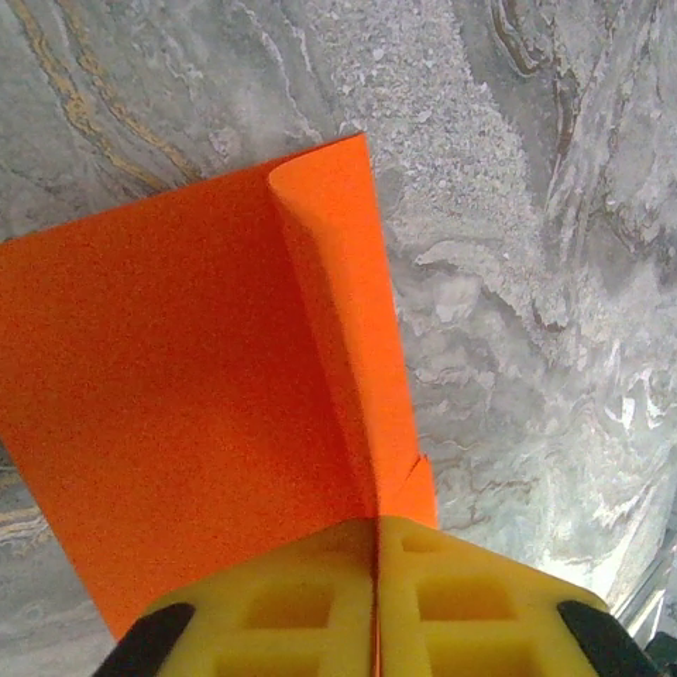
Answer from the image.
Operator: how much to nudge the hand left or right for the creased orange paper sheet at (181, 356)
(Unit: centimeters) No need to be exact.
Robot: Looks like 4 cm left.
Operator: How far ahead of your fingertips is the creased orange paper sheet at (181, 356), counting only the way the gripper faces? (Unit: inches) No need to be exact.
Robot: Approx. 1 in.
